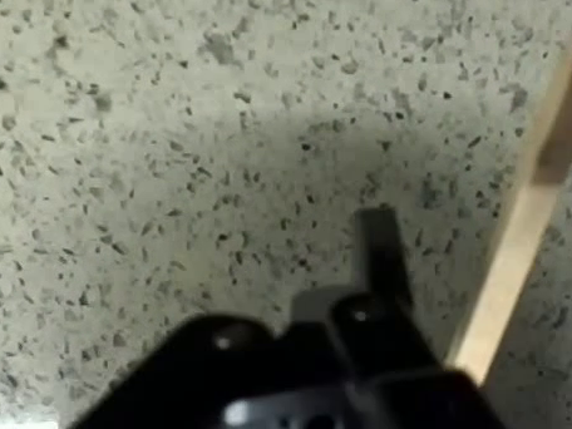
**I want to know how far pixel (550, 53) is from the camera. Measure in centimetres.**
~24.6 cm

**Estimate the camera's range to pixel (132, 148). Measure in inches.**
~9.6 in

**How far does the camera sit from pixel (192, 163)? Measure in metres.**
~0.247 m

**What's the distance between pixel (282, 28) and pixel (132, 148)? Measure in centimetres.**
~5.1 cm

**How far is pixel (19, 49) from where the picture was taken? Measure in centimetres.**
~23.5 cm

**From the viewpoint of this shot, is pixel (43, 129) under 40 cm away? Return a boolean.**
True

